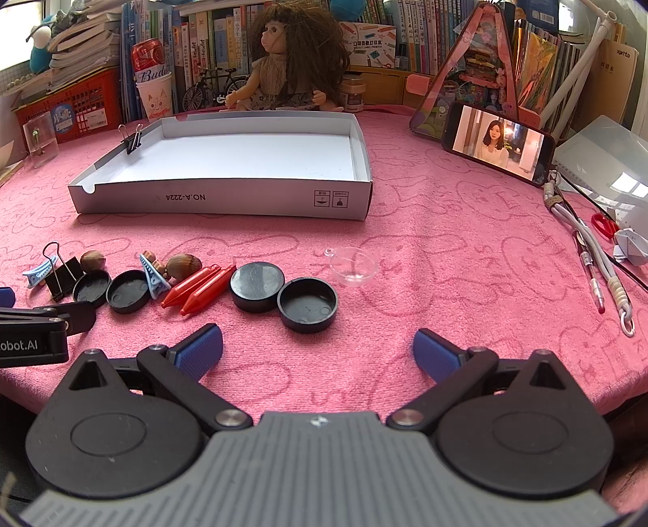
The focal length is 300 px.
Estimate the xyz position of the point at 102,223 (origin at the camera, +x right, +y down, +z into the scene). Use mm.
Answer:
(-208, -33, 234)

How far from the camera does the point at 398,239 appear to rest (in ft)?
0.746

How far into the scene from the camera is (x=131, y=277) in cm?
18.1

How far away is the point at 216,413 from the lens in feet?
0.190

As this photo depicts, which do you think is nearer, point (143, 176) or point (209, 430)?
point (209, 430)

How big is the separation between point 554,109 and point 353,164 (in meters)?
0.519

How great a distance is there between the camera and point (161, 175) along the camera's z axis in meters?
0.301

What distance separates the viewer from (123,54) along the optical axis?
44.3 cm

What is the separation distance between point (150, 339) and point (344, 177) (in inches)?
9.20

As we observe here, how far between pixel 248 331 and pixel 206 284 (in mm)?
39

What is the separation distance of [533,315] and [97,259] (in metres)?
0.316

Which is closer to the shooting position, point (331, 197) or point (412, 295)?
point (412, 295)

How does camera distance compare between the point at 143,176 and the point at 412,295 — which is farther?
the point at 143,176

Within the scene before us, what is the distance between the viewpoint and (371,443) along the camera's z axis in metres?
0.047

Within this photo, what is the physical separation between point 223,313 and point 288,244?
0.241 ft

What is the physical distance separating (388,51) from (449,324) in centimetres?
57.1

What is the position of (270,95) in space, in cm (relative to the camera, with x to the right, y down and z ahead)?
(-9.2, -29.9, 49.3)

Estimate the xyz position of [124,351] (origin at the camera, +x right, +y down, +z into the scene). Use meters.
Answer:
(-0.113, 0.054, 0.143)

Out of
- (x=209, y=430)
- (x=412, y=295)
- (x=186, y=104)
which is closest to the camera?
(x=209, y=430)

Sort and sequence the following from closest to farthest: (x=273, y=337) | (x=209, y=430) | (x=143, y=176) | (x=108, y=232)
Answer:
(x=209, y=430) → (x=273, y=337) → (x=108, y=232) → (x=143, y=176)

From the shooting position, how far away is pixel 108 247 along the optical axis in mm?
207

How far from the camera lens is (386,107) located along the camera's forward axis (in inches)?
21.76

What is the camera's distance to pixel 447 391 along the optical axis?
0.208 feet
